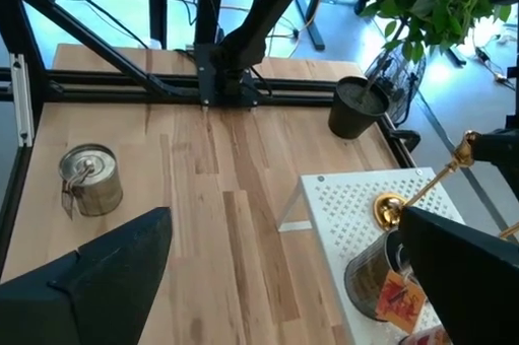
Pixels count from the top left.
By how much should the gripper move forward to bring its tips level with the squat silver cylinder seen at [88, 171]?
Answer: 33.6 cm
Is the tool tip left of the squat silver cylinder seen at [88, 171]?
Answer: no
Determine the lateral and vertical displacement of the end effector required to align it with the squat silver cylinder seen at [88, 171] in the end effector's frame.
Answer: left: 25.8 cm, down: 12.0 cm
